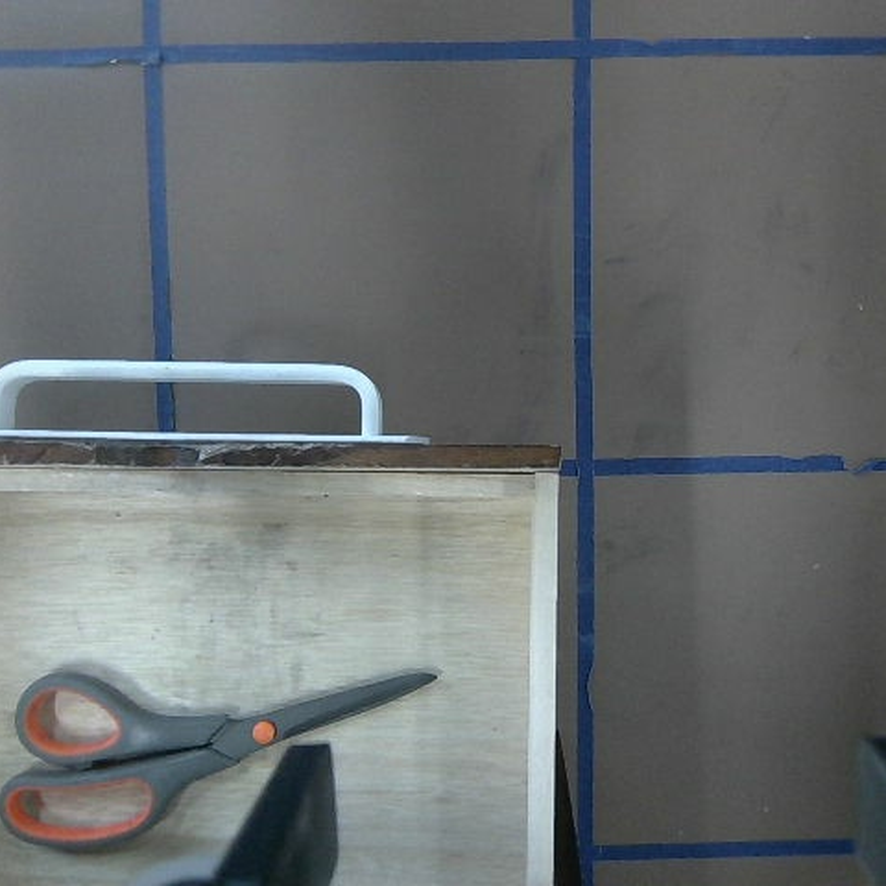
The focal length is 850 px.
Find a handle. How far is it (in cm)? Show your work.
Pixel: (74, 720)
Endpoints: (17, 706), (187, 748)
Size in pixels = √((187 − 17)² + (748 − 706)²) = 175 px
Physical size ≈ 7.9 cm
Distance = focal length × physical size ÷ size in pixels = 850 × 7.9 ÷ 175 = 38.4 cm
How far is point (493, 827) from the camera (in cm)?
39.5
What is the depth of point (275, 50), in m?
0.48
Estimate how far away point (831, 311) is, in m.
0.50
